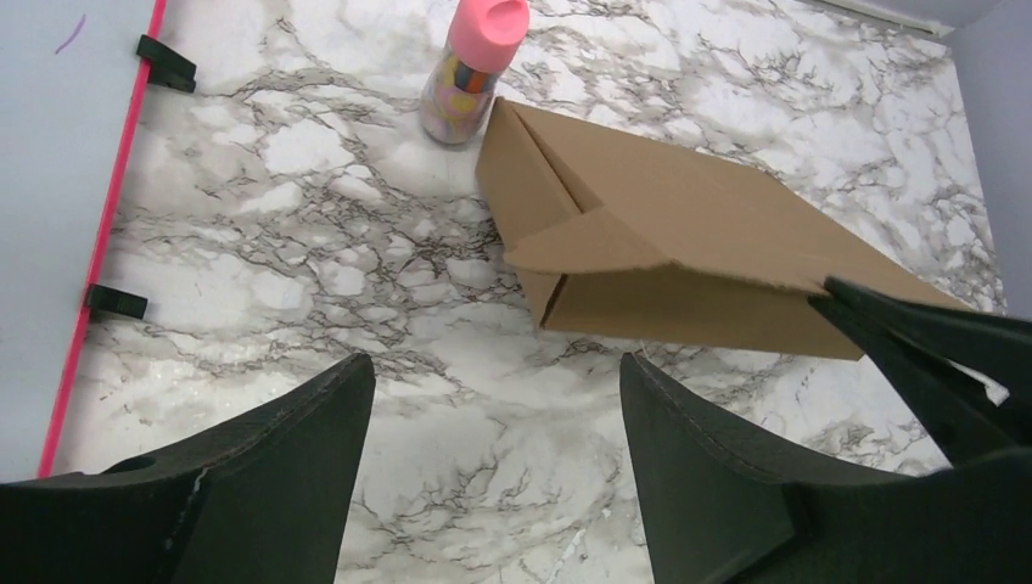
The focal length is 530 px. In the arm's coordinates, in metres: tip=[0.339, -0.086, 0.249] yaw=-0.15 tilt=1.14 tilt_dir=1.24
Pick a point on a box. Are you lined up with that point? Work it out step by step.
Box: at (668, 248)
Where the gripper would land if it went straight down: (379, 400)
Gap right in the picture: about 0.081 m
Gap up in the picture: about 0.052 m
Picture right, in the arm's axes = (cos(yaw), sin(yaw)) = (cos(-0.15), sin(-0.15)) = (0.989, -0.149)
Picture up, in the arm's axes = (-sin(yaw), cos(yaw)) = (0.149, 0.989)
Move = gap right * picture right + gap up * picture up = 0.081 * (0.989, -0.149) + 0.052 * (0.149, 0.989) = (0.088, 0.039) m
Goal = tip + move = (0.339, -0.086) + (0.088, 0.039) = (0.427, -0.047) m
Distance to move = sqrt(0.088^2 + 0.039^2) = 0.096 m
Lined up (within 0.02 m)? 0.096 >= 0.02, so no
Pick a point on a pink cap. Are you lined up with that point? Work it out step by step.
Pink cap: at (478, 37)
Where the gripper would land if it went straight down: (379, 400)
Gap right in the picture: about 0.024 m
Gap up in the picture: about 0.194 m
Picture right, in the arm's axes = (cos(yaw), sin(yaw)) = (cos(-0.15), sin(-0.15)) = (0.989, -0.149)
Picture up, in the arm's axes = (-sin(yaw), cos(yaw)) = (0.149, 0.989)
Move = gap right * picture right + gap up * picture up = 0.024 * (0.989, -0.149) + 0.194 * (0.149, 0.989) = (0.053, 0.188) m
Goal = tip + move = (0.339, -0.086) + (0.053, 0.188) = (0.392, 0.102) m
Distance to move = sqrt(0.053^2 + 0.188^2) = 0.195 m
Lined up (within 0.02 m)? 0.195 >= 0.02, so no
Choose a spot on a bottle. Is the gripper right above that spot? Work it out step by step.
Bottle: at (460, 104)
Where the gripper would land if it went straight down: (379, 400)
Gap right in the picture: about 0.032 m
Gap up in the picture: about 0.192 m
Picture right, in the arm's axes = (cos(yaw), sin(yaw)) = (cos(-0.15), sin(-0.15)) = (0.989, -0.149)
Picture up, in the arm's axes = (-sin(yaw), cos(yaw)) = (0.149, 0.989)
Move = gap right * picture right + gap up * picture up = 0.032 * (0.989, -0.149) + 0.192 * (0.149, 0.989) = (0.060, 0.185) m
Goal = tip + move = (0.339, -0.086) + (0.060, 0.185) = (0.399, 0.099) m
Distance to move = sqrt(0.060^2 + 0.185^2) = 0.194 m
Lined up (within 0.02 m)? 0.194 >= 0.02, so no
